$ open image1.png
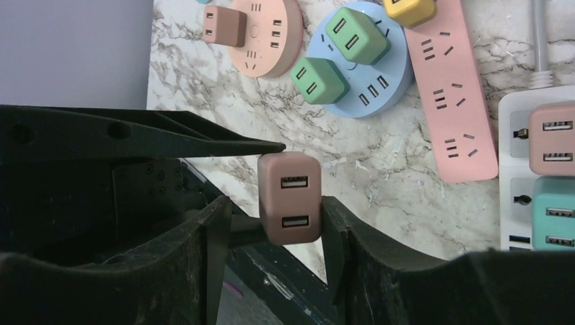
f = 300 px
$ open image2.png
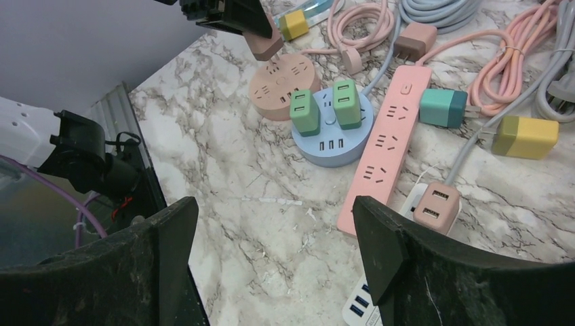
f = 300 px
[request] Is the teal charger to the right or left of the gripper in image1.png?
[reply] Right
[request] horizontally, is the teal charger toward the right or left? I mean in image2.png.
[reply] Right
